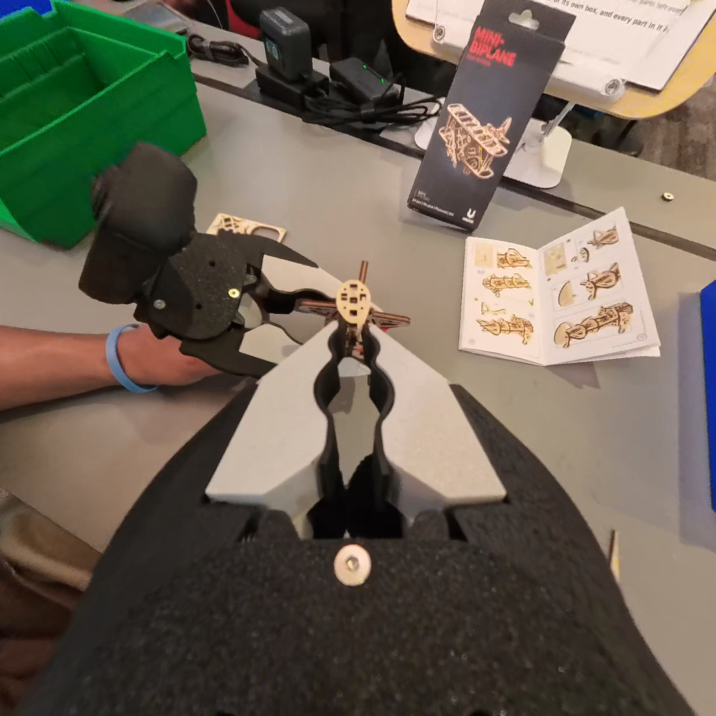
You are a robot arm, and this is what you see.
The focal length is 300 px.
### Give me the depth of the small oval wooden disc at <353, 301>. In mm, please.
153

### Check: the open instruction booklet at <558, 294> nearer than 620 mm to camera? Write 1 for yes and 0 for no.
1

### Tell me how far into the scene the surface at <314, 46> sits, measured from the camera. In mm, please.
1126

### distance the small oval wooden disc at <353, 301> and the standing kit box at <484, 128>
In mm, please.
325

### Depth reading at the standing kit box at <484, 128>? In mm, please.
335

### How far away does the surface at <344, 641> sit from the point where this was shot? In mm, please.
42

